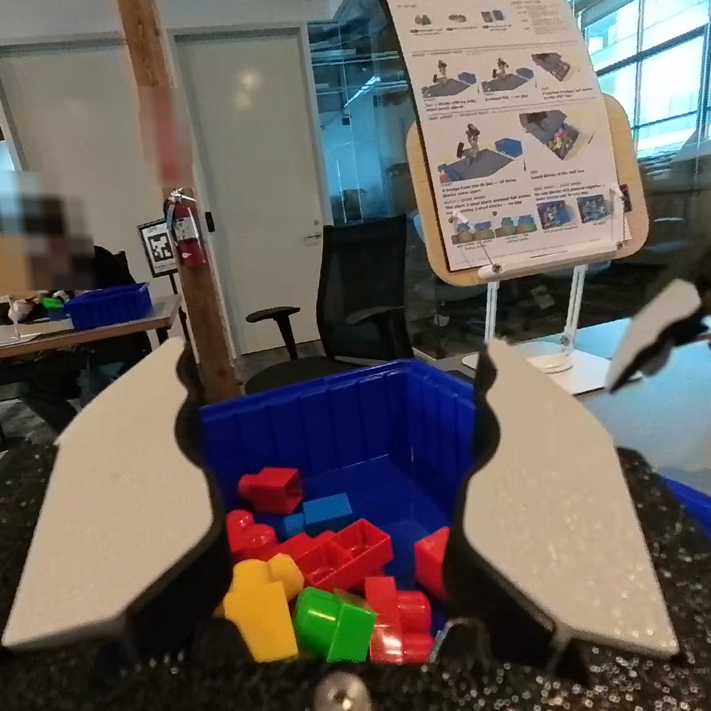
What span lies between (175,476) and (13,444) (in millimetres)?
3334

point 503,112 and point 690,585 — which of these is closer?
point 690,585

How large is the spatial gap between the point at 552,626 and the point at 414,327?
13.068 ft

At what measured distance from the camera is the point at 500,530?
0.073 meters

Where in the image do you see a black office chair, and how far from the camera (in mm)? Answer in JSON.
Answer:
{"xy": [353, 295], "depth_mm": 1955}

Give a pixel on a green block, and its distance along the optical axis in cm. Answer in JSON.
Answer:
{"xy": [331, 624], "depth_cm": 23.9}

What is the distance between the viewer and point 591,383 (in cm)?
64.6

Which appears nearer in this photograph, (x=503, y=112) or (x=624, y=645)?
(x=624, y=645)

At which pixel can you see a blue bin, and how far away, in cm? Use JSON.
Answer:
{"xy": [383, 412], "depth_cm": 51.4}

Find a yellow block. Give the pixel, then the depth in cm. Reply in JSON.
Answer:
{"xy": [263, 609], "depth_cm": 23.6}

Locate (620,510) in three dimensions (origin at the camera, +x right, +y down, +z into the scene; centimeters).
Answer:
(4.2, 2.5, 7.7)

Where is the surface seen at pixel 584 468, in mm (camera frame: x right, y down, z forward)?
(40, 20, 85)

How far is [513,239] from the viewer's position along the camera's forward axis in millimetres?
658

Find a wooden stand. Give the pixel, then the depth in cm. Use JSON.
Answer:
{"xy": [636, 204], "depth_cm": 71.2}

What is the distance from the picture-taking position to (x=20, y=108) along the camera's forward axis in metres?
3.252

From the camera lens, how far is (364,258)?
1.915m

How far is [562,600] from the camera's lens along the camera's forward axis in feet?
0.209

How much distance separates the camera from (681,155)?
4169mm

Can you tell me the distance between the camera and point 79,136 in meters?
3.393

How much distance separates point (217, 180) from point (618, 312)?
10.611 ft

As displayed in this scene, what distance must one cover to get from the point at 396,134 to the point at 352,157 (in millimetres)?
429
